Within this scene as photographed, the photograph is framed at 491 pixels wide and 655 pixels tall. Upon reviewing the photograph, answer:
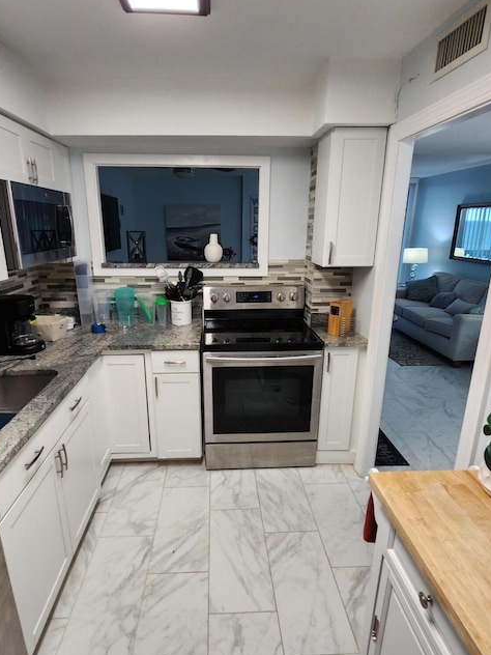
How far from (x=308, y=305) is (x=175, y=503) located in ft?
5.40

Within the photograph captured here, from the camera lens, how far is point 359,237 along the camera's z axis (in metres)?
2.26

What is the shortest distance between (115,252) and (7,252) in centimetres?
155

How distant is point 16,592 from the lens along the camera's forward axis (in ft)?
3.79

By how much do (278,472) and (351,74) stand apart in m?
2.42

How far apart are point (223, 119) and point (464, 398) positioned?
3.26 metres

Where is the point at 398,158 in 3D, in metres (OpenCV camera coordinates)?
(0.83, -0.93, 2.04)

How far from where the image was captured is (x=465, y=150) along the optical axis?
13.6ft

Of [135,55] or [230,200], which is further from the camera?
[230,200]

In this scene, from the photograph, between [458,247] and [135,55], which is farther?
[458,247]

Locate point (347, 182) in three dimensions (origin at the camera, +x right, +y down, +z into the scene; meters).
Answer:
(0.60, -0.86, 2.18)

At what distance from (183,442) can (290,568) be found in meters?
0.99

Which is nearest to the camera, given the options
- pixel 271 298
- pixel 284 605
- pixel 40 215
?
pixel 284 605

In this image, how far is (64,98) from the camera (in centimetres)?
212

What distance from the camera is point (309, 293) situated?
8.97 ft

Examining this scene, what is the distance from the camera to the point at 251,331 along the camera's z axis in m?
2.66

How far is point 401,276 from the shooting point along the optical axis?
271 inches

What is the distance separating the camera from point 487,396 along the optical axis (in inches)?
54.2

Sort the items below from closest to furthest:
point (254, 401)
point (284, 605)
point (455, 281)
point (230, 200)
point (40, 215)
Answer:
1. point (284, 605)
2. point (40, 215)
3. point (254, 401)
4. point (230, 200)
5. point (455, 281)

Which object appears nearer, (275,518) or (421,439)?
(275,518)

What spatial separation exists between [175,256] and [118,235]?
146cm

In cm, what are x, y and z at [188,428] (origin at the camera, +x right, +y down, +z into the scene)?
(-40, 68, 237)

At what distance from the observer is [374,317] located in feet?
7.34
